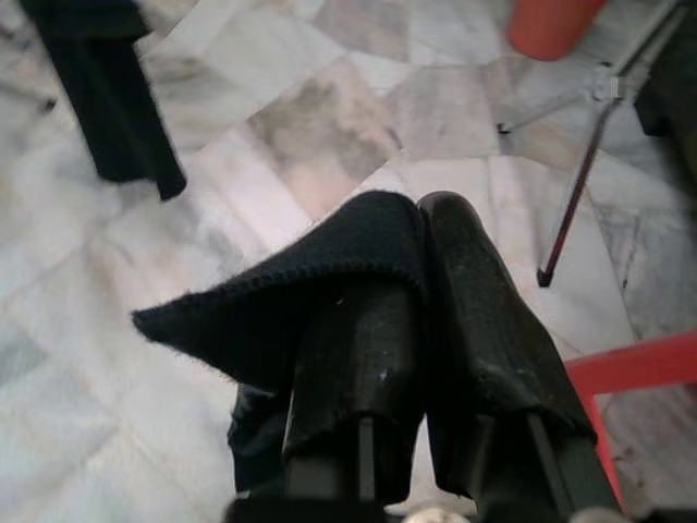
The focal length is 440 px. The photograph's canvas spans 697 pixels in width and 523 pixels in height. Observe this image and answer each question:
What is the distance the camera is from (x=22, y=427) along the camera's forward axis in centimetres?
68.5

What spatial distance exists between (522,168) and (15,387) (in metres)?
1.100

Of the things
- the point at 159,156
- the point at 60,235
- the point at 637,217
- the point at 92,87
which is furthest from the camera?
the point at 637,217

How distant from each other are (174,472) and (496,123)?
1022 millimetres

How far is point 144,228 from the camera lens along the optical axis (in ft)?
2.838

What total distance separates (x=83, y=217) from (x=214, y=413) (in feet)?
1.570

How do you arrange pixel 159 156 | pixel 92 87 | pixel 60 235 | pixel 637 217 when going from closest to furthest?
pixel 92 87 < pixel 159 156 < pixel 60 235 < pixel 637 217

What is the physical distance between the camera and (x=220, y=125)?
100.3 centimetres

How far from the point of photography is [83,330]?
764mm

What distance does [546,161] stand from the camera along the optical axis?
41.44 inches

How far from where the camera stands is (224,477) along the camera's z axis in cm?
68.3

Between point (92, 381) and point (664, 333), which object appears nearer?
point (92, 381)

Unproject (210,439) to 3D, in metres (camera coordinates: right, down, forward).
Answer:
(-0.228, 0.301, 0.704)

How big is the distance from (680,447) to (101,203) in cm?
121.4

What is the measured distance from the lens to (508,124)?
1048 mm

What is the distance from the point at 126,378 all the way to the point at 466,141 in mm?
884

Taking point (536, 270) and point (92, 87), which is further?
point (536, 270)

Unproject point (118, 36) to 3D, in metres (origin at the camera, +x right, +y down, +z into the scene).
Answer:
(-0.230, -0.216, 0.427)

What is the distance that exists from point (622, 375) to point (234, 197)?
760mm

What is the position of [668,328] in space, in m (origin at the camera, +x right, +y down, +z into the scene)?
(0.645, 0.150, 0.878)

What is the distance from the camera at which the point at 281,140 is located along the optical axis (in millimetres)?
1002

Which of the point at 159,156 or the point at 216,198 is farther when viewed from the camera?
the point at 216,198

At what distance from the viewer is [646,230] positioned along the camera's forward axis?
986 millimetres
